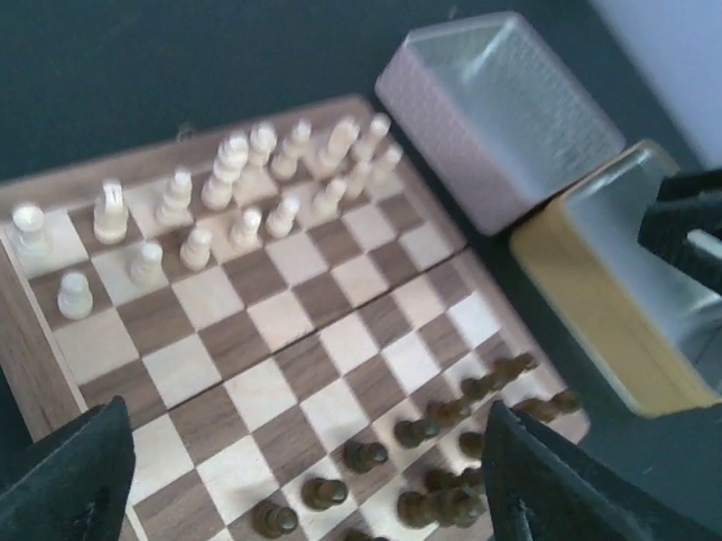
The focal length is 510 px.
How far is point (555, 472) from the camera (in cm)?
6.8
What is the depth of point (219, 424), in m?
0.25
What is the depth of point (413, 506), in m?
0.25
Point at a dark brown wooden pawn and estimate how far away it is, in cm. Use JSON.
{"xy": [274, 520], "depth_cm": 22.5}
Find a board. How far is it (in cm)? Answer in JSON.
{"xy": [314, 338], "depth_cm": 28.9}
